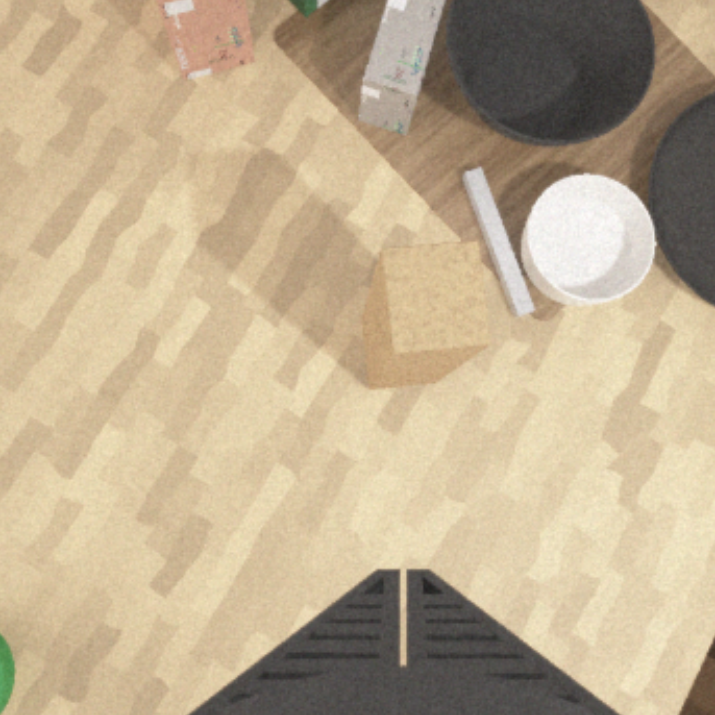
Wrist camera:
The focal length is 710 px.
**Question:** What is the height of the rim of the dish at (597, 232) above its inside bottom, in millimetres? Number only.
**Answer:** 31

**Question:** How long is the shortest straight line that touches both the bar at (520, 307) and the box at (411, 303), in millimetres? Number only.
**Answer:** 68

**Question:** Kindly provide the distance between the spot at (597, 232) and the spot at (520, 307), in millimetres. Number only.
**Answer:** 99

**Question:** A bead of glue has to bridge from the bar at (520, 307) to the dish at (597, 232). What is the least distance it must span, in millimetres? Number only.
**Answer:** 7

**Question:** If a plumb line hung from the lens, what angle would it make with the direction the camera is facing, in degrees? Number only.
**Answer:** 9

